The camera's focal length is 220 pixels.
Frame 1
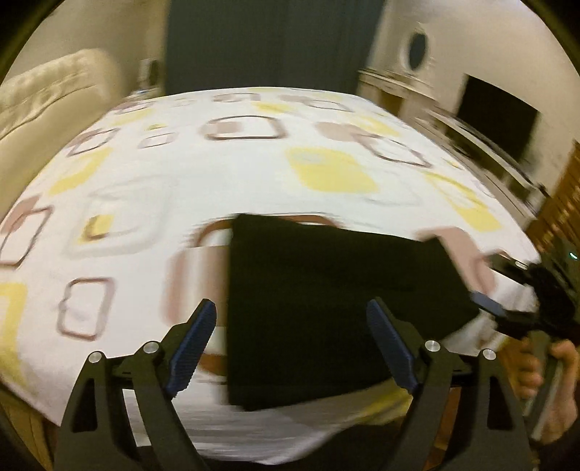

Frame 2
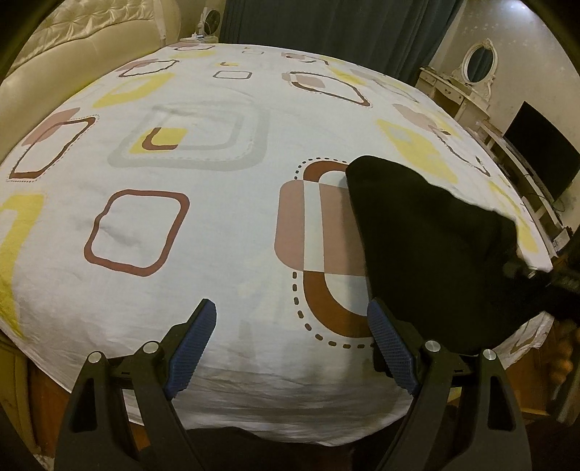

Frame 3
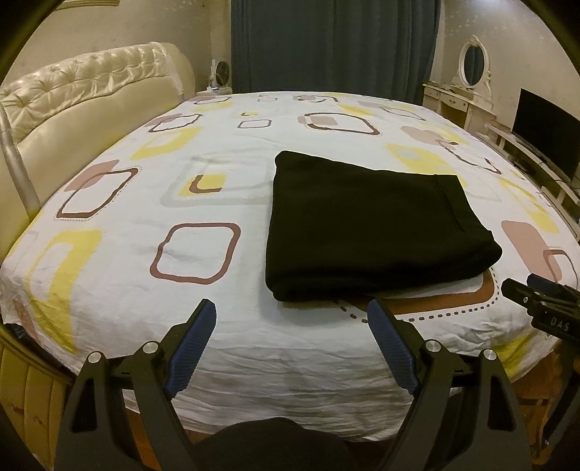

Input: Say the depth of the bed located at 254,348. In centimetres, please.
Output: 17.8 centimeters
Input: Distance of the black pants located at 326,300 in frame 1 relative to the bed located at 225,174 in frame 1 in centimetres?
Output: 34.0 centimeters
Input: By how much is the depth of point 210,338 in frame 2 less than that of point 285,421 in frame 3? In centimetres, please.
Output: 2.9 centimeters
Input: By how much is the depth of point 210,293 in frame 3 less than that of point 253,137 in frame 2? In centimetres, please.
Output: 8.3 centimeters
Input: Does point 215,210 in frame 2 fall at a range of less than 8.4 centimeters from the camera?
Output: No
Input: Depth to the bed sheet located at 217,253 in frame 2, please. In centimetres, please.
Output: 18.1 centimeters
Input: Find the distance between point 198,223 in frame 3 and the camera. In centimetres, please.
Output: 29.4 centimeters
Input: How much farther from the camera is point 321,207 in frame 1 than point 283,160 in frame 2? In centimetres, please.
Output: 11.2 centimeters
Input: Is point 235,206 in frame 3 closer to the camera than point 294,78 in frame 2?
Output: Yes
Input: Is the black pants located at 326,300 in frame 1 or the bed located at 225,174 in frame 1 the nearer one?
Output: The black pants
